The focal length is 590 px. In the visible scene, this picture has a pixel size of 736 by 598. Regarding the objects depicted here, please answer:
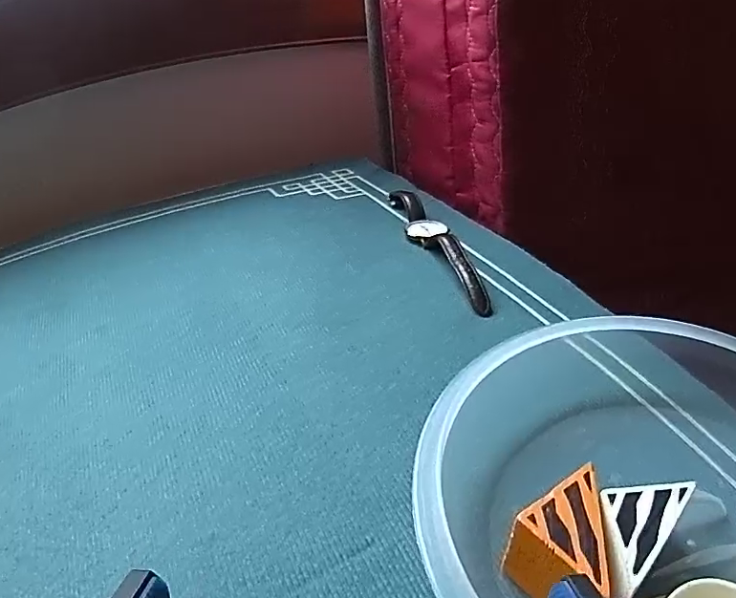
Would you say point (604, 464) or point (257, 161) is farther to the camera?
point (257, 161)

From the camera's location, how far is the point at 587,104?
16.13 inches

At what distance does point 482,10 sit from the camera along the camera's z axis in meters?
0.38

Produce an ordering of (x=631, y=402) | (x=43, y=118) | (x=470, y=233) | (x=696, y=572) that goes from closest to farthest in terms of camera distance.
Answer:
(x=696, y=572) → (x=631, y=402) → (x=470, y=233) → (x=43, y=118)

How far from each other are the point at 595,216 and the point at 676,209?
11.1 centimetres

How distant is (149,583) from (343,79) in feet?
1.89

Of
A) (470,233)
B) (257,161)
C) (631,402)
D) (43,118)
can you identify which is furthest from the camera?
(257,161)

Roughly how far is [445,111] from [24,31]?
386mm

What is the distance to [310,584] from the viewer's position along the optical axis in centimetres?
18.6

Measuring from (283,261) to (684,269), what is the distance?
404mm

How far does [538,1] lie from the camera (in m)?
0.36

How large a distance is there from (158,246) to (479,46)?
0.28 m

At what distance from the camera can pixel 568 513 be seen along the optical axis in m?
0.17

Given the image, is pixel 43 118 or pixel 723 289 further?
pixel 723 289

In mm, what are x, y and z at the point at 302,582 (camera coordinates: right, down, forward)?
(-23, 98, 186)

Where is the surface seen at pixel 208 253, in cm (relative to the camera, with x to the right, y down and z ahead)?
(-11.3, -3.5, 41.3)

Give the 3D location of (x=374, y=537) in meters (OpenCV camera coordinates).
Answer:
(0.003, 0.087, 0.204)

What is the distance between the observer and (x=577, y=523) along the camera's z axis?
0.558 ft

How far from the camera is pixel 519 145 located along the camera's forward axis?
409mm

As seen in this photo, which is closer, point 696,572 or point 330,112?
point 696,572

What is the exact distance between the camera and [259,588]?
18.4 centimetres

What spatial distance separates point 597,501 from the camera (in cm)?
17.8

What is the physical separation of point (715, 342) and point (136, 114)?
0.51 metres
